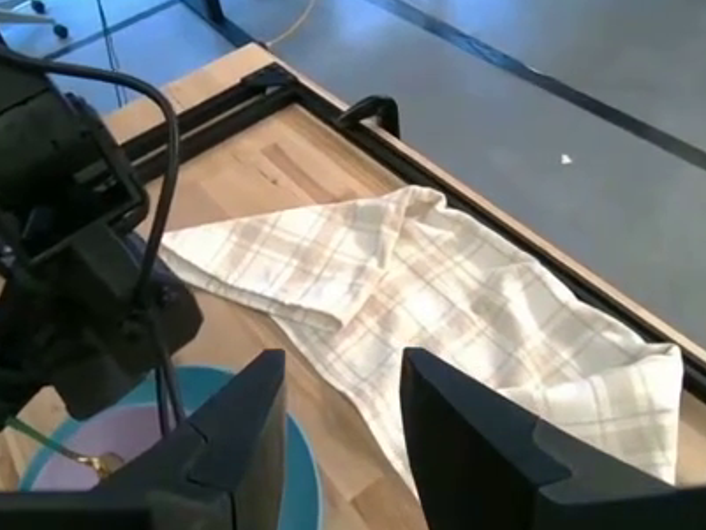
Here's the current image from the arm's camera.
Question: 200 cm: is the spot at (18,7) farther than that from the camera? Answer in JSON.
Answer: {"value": true}

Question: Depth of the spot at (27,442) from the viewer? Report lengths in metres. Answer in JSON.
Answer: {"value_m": 0.497}

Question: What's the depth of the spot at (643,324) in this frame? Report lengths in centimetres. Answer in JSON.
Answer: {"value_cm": 51.8}

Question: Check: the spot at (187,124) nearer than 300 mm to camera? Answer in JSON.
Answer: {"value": false}

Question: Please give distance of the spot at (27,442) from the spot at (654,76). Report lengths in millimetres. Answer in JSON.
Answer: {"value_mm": 2328}

